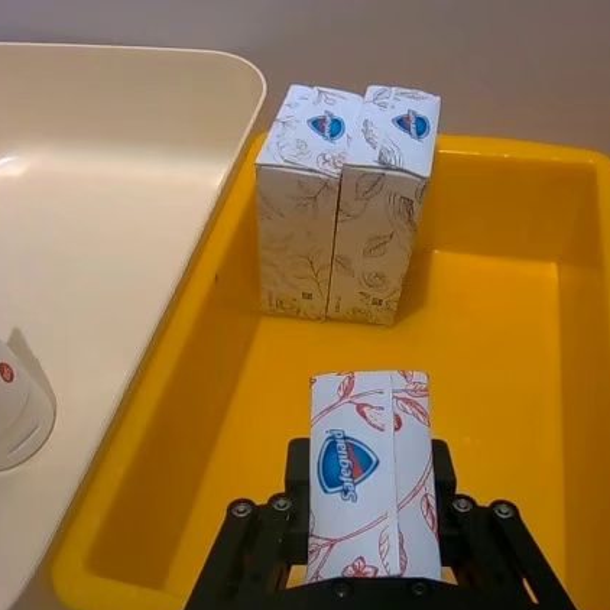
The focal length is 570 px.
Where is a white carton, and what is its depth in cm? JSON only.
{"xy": [391, 155], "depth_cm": 22.7}
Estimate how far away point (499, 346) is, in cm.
29.5
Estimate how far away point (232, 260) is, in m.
0.257
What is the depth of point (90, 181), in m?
0.396
